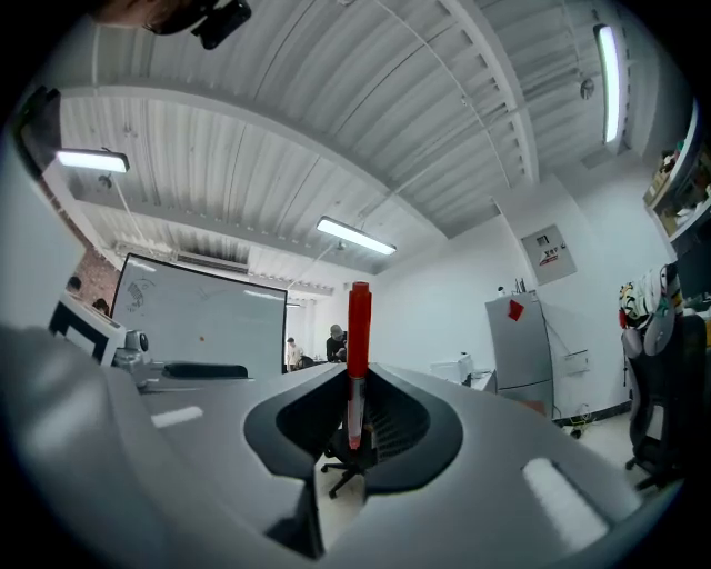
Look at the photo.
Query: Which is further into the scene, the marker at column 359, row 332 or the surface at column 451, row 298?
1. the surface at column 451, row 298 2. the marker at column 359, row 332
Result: 1
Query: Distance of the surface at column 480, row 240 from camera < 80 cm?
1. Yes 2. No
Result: 2
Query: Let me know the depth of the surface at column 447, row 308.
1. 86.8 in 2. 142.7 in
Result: 1
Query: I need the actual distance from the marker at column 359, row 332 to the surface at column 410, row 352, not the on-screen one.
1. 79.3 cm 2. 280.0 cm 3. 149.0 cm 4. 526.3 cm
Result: 2
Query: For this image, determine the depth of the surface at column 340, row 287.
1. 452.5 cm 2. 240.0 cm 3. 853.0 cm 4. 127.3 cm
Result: 1
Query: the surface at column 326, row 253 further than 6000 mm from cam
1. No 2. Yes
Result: 1
